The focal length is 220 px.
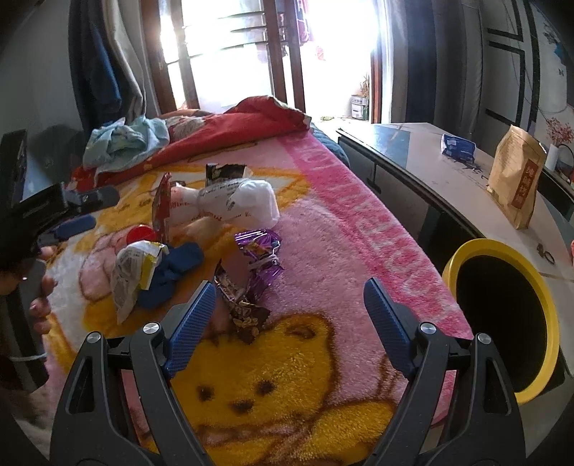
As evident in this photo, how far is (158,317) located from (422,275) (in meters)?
0.26

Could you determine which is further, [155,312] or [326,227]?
[326,227]

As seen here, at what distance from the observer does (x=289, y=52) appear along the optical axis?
123.3 centimetres

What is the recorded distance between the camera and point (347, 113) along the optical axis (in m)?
2.65

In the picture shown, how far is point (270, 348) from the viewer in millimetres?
151

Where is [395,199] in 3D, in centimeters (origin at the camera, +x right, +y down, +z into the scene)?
(38.8, -10.5, 72.0)

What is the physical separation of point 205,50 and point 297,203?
1.55 m

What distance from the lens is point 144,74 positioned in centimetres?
91.7

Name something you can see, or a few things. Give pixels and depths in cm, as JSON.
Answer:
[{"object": "pink-and-yellow bear blanket", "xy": [323, 215], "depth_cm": 26.6}]

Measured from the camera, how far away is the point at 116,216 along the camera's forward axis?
1.057ft

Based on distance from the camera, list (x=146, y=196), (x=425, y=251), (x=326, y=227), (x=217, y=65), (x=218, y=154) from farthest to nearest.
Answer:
1. (x=217, y=65)
2. (x=425, y=251)
3. (x=218, y=154)
4. (x=146, y=196)
5. (x=326, y=227)

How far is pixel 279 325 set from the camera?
16.6cm

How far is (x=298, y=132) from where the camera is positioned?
1.669 feet

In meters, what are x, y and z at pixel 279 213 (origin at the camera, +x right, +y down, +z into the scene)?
(-0.009, -0.018, 0.253)

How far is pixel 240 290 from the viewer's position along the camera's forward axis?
6.94 inches

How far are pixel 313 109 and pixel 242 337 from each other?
2798 millimetres

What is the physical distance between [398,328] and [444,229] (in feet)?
1.93

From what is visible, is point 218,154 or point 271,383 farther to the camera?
point 218,154
